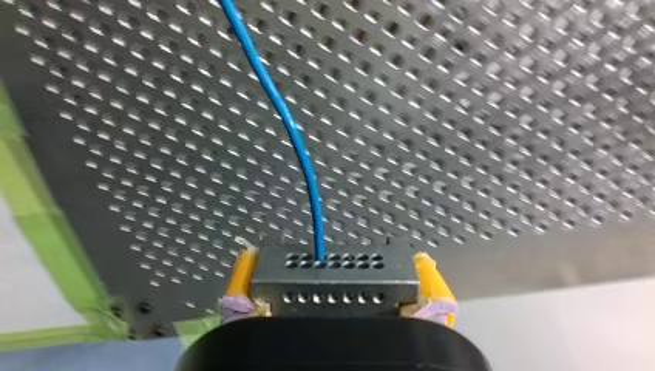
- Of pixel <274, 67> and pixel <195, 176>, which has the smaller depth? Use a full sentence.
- Between pixel <274, 67> and pixel <195, 176>, the one that comes first in depth is pixel <274, 67>.
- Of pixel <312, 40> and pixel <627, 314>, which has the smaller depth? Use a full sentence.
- Between pixel <312, 40> and pixel <627, 314>, the one that comes first in depth is pixel <312, 40>.
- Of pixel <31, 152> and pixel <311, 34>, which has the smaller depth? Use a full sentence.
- Between pixel <31, 152> and pixel <311, 34>, the one that comes first in depth is pixel <311, 34>.
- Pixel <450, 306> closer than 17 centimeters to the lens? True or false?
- True
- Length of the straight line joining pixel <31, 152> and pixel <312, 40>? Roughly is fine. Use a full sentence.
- Pixel <31, 152> and pixel <312, 40> are 23 centimeters apart.
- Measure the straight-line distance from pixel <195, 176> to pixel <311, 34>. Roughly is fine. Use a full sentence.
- The direct distance between pixel <195, 176> and pixel <311, 34> works out to 14 centimeters.
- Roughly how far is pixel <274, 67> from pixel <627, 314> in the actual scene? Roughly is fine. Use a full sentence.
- As the crow flies, pixel <274, 67> to pixel <627, 314> is 35 centimeters.
